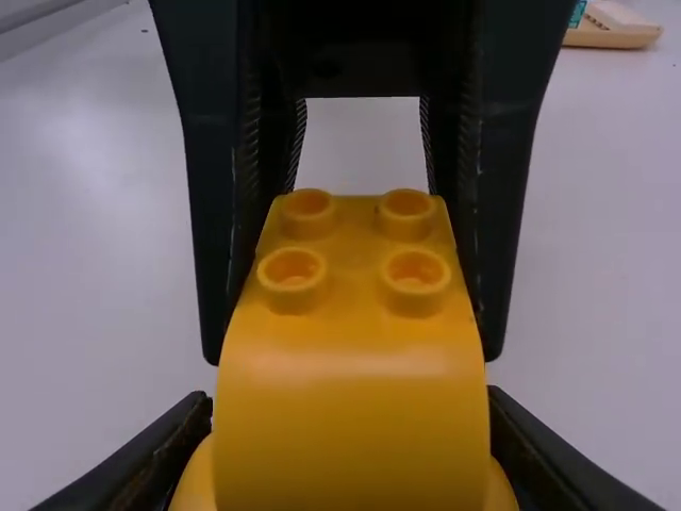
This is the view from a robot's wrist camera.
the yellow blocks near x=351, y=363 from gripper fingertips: 4.7 centimetres
